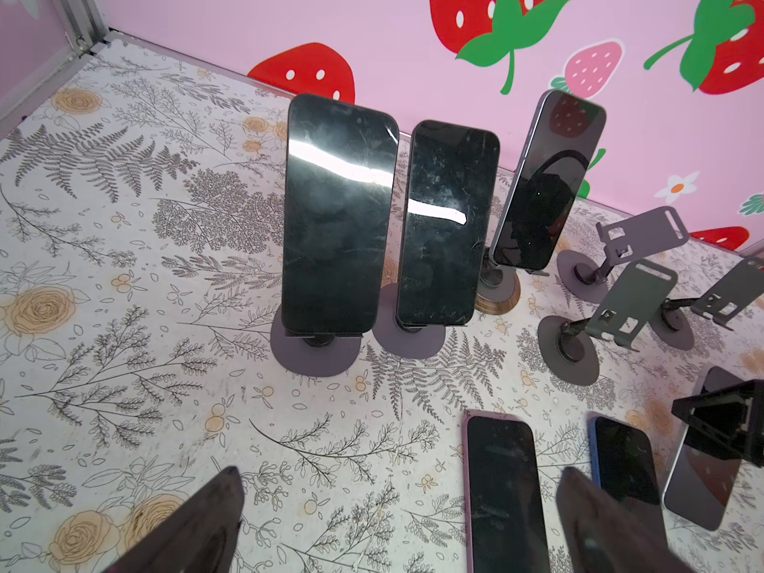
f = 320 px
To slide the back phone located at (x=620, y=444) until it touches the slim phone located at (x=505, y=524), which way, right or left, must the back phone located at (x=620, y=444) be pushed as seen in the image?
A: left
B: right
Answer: A
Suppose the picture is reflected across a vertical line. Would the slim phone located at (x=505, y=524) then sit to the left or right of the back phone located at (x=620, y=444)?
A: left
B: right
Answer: B
